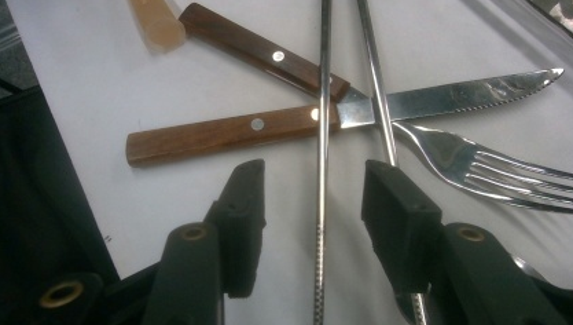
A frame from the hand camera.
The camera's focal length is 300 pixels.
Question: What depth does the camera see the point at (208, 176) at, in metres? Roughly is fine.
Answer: 0.14 metres

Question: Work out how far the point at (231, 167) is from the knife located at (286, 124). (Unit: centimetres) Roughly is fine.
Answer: 3 centimetres

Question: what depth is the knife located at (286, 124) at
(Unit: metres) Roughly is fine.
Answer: 0.13 metres

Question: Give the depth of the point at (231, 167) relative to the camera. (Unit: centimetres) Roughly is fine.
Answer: 14 centimetres

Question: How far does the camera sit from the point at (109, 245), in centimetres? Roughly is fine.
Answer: 13 centimetres

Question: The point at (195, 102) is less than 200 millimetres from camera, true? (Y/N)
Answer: Y

